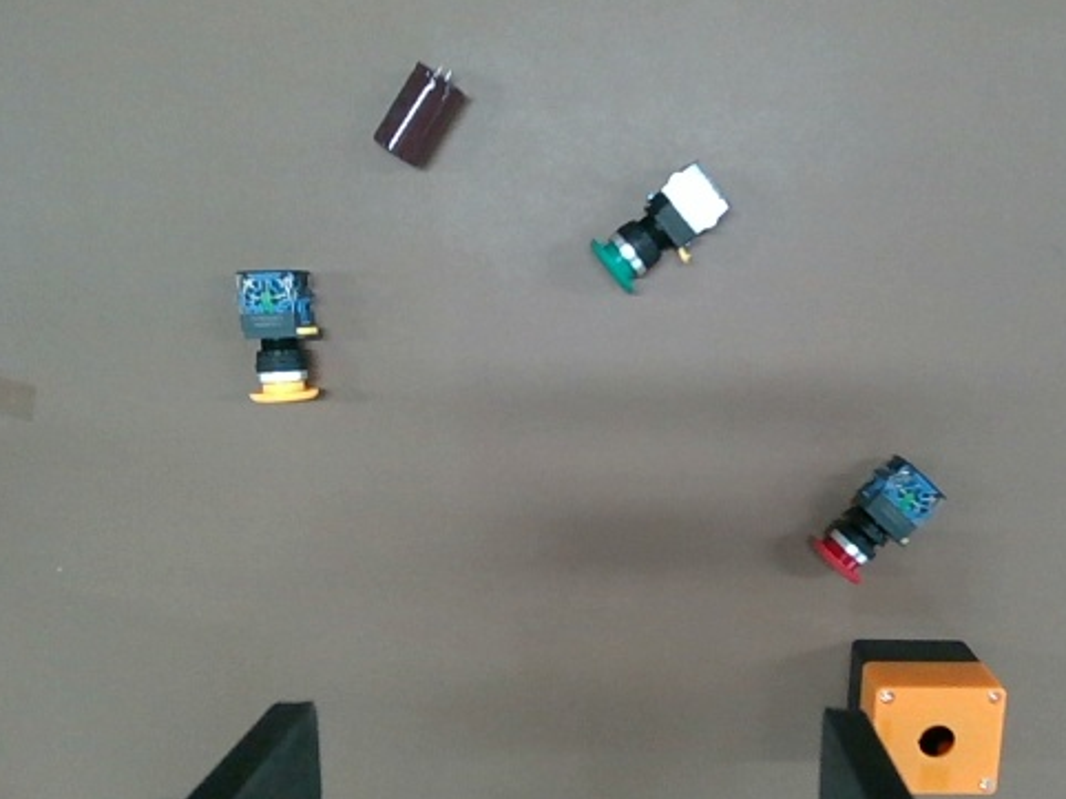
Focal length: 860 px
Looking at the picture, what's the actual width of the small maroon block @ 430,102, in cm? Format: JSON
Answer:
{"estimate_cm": 3.1}
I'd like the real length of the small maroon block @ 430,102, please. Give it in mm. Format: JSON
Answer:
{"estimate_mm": 53}
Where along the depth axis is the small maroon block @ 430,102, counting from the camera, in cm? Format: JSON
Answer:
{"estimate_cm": 47.9}
